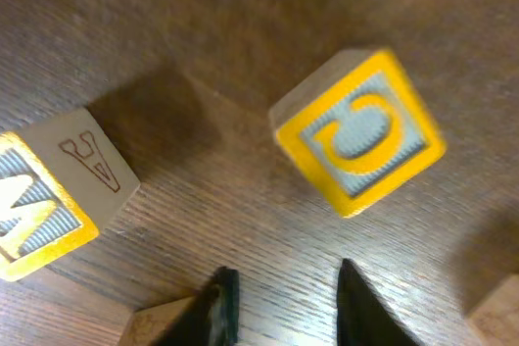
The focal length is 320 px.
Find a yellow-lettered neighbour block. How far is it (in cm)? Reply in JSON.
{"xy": [359, 139], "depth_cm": 7.3}
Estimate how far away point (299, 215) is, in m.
0.113
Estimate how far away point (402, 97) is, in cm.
7.0
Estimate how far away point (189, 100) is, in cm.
9.7
